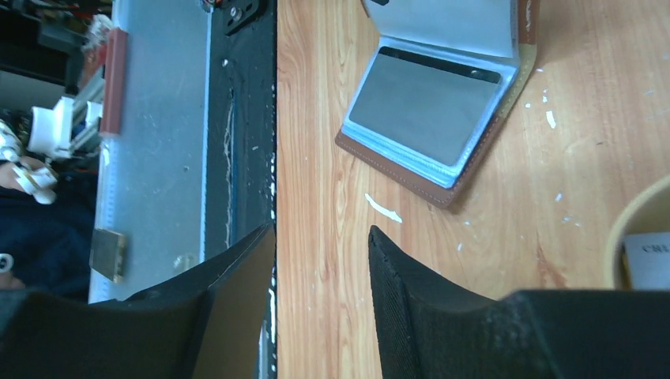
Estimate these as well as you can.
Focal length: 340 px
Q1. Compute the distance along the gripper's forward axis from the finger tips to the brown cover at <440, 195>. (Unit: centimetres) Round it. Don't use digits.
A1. four centimetres

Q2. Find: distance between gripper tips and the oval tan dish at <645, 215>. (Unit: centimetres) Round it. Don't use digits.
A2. thirteen centimetres

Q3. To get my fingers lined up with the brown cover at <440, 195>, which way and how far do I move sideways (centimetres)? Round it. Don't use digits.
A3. seven centimetres to the right

